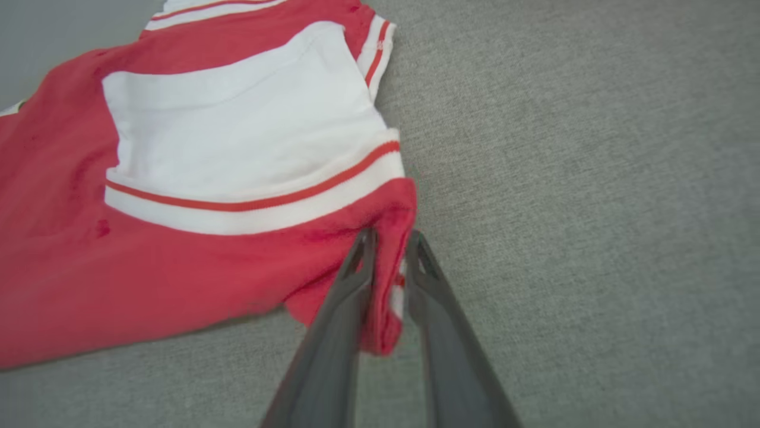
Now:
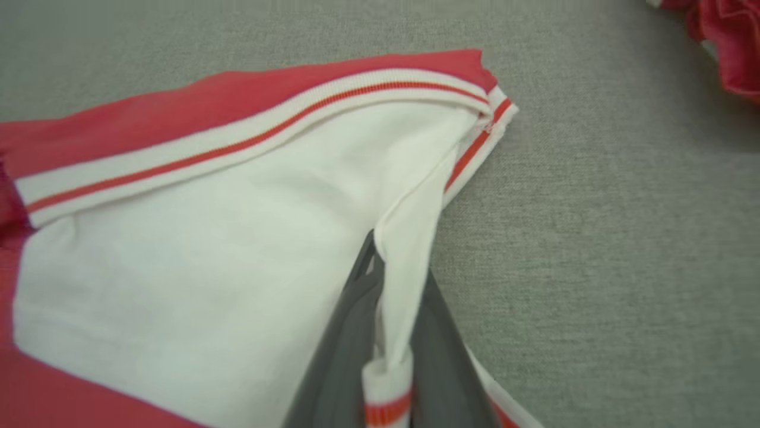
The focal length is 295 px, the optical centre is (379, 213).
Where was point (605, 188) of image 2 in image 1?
[433, 41]
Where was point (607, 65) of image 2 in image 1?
out of view
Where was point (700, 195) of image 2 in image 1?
[506, 22]
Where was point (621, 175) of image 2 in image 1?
[445, 29]
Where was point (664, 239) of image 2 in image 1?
[477, 58]
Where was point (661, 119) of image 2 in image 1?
out of view
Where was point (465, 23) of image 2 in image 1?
out of view
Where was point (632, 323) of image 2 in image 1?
[455, 115]
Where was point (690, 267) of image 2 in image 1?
[497, 69]
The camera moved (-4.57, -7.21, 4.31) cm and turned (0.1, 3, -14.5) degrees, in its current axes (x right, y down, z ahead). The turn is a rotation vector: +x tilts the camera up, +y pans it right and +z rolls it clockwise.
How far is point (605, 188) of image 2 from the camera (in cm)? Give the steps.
Same point in image 1: (433, 41)
Lens distortion: small
With the camera's turn undone = (433, 41) rotated by (-0.1, -3, 14.5) degrees = (458, 61)
Disparity in x = 458 - 605 = -147 px
Pixels from centre = 458 - 379 = 79 px
Depth = (focal length * move right - pixels from centre * move ahead) / disparity = (295 * (-4.57) - 79 * 4.31) / (-147) = (-1348.15 - 340.49) / (-147) = -1688.64 / (-147) = 11.5 cm
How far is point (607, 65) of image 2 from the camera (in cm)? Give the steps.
Same point in image 1: out of view, so can't triangulate
Estimated depth ≈ 13.9 cm
